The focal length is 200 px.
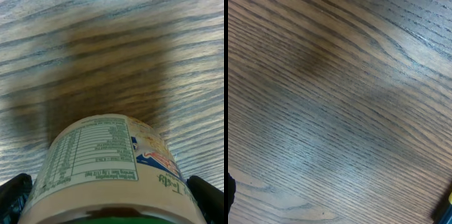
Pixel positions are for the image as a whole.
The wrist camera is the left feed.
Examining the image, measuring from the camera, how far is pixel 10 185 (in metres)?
0.08

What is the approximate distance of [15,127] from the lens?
105 mm

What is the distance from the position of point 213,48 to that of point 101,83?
0.180ft

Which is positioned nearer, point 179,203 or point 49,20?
point 179,203

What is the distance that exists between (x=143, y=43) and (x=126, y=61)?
0.01 meters

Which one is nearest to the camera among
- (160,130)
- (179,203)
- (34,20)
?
(179,203)

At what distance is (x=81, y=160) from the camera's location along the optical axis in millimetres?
72

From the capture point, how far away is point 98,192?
5.9cm

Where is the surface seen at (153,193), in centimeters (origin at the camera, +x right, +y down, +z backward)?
(1.2, 2.4, -6.1)

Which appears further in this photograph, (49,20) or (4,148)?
(4,148)

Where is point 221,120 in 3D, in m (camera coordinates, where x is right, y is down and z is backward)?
(0.059, 0.005, -0.109)

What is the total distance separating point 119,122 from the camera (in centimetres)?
9.3

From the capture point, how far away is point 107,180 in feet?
0.20

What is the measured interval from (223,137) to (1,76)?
0.396 ft

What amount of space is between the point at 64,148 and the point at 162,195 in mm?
43

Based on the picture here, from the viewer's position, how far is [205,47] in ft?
0.31

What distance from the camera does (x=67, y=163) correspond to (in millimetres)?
73
